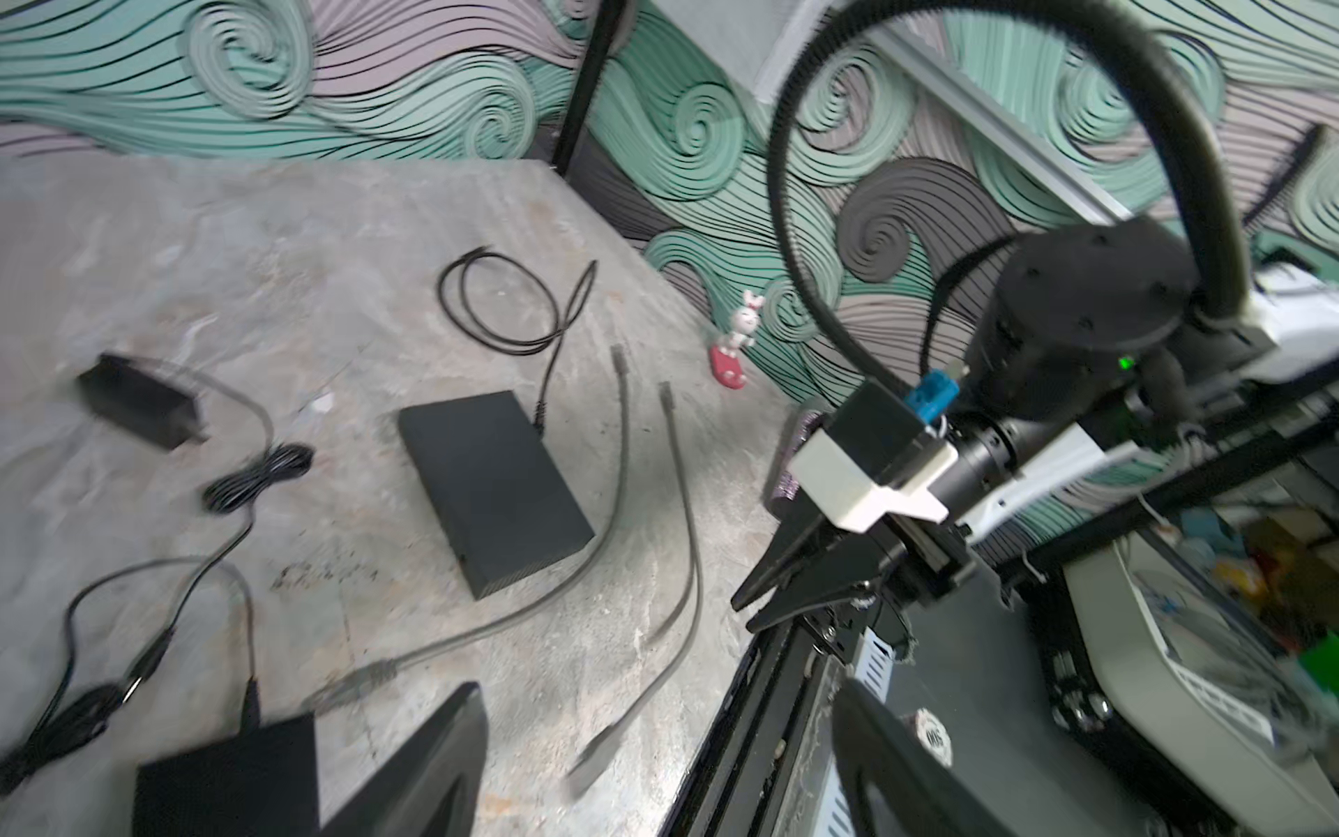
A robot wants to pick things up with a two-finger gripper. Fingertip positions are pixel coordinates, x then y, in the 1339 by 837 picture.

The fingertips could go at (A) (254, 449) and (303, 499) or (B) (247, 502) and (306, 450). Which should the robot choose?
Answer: A

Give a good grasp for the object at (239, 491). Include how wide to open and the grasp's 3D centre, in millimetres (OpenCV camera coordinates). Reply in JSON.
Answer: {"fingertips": [[246, 465], [283, 501]], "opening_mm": 36, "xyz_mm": [-273, 34, 325]}

